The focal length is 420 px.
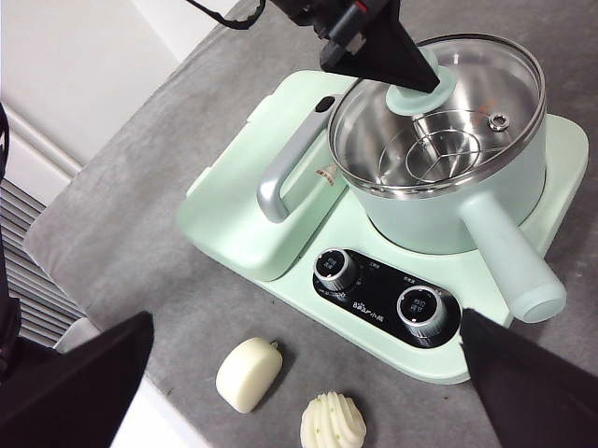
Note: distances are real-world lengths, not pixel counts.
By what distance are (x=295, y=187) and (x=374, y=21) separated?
0.565 feet

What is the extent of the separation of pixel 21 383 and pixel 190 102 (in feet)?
2.60

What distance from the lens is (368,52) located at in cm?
26.8

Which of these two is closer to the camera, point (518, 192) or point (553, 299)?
point (553, 299)

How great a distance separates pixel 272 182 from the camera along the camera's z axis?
38.1 centimetres

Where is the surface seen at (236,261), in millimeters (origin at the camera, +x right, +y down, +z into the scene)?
(-66, 37, 399)

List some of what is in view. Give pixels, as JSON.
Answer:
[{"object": "wire rack", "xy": [439, 154]}]

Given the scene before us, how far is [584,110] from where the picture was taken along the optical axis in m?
0.42

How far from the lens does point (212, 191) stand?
1.528ft

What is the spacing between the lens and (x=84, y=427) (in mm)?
92

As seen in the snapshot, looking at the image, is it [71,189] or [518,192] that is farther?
[71,189]

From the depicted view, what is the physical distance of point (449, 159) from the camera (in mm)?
323

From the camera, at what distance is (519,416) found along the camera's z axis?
0.308 feet

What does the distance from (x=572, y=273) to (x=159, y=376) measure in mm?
420

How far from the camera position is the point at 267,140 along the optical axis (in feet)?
1.56

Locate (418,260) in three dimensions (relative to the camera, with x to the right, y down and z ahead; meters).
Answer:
(0.092, 0.032, 0.348)

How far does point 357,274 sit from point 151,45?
148.4 cm

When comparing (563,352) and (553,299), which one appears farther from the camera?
(563,352)
